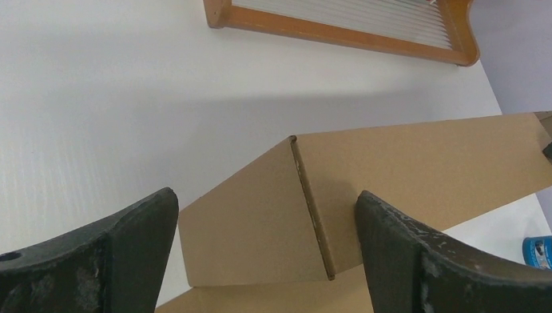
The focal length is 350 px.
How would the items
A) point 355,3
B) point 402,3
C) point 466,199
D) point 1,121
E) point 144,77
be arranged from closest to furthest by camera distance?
point 466,199
point 1,121
point 144,77
point 355,3
point 402,3

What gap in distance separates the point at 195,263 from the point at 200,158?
0.314ft

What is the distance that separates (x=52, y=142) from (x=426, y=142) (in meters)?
0.261

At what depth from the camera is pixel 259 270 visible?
0.180 m

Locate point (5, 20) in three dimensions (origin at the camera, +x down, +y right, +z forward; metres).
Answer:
(-0.105, -0.208, 0.264)

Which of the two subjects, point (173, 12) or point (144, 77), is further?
point (173, 12)

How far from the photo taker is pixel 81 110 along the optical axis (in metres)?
0.274

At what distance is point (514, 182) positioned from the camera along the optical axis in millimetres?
222

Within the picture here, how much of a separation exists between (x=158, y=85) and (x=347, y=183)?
0.225 meters

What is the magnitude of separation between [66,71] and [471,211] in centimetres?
30.6

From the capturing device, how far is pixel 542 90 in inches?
25.00

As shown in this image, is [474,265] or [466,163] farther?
[466,163]

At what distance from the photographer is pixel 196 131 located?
1.050 ft

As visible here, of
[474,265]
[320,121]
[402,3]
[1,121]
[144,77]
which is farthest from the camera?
[402,3]

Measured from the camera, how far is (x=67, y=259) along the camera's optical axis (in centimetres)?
7.5

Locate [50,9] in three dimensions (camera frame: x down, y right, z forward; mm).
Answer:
(-122, -187, 283)

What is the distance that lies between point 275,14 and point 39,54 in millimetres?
229

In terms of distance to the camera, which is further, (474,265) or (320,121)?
(320,121)

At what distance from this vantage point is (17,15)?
0.269 meters

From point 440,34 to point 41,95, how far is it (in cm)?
59.9

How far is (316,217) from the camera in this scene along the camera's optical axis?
0.455ft

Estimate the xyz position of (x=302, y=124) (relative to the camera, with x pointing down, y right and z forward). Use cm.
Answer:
(-3.6, 3.0, 38.8)

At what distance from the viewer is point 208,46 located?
35.4 centimetres
